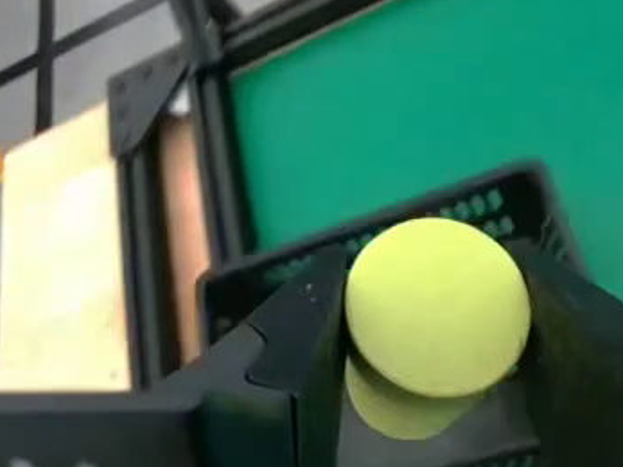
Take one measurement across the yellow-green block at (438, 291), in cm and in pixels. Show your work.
Physical size ≈ 2.7 cm
Endpoints: (438, 218), (438, 397)
Size in pixels = 397 - 218 = 179 px
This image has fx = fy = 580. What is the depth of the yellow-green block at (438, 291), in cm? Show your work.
Depth = focal length × physical size / size in pixels = 580 × 2.7 / 179 = 8.7 cm
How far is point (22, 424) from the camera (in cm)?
3.5
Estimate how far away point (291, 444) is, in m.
0.062
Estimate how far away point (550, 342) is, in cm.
8.3
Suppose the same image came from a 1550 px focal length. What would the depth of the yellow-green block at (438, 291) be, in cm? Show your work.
Depth = focal length × physical size / size in pixels = 1550 × 2.7 / 179 = 23.4 cm
